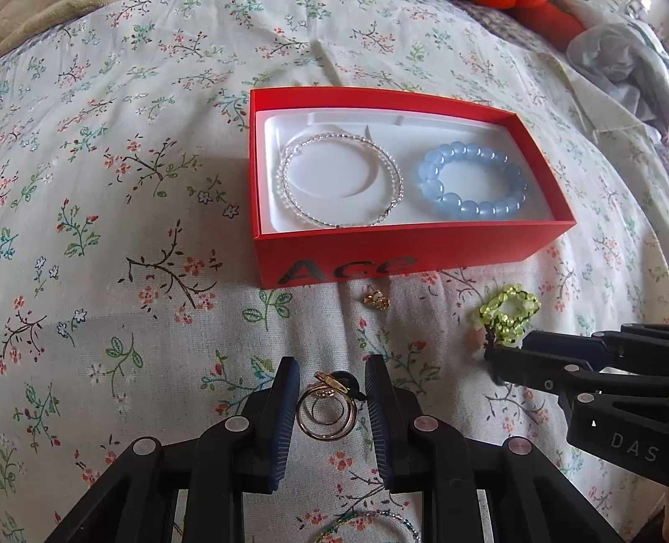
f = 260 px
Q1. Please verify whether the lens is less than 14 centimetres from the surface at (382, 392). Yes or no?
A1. Yes.

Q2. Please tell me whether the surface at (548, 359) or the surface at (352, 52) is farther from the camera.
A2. The surface at (352, 52).

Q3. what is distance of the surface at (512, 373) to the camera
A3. 13.6 centimetres.

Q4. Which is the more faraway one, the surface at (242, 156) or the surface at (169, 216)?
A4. The surface at (242, 156).

